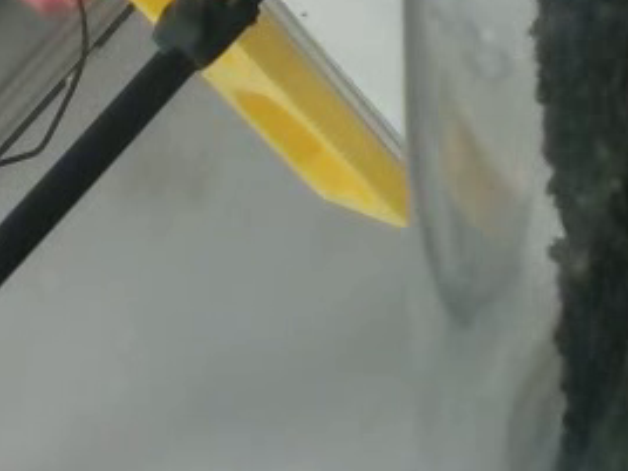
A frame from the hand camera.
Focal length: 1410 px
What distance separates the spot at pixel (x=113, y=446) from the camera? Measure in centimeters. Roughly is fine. Somewhere near 135 centimeters.
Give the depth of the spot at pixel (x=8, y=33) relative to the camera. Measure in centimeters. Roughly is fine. That's 256 centimeters.
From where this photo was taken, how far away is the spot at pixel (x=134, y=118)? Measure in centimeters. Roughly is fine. Roughly 75 centimeters.
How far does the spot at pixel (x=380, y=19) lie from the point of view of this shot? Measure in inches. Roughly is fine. It's 25 inches away.
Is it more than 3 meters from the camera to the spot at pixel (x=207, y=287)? no
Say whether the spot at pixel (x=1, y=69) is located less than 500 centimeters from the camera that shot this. yes
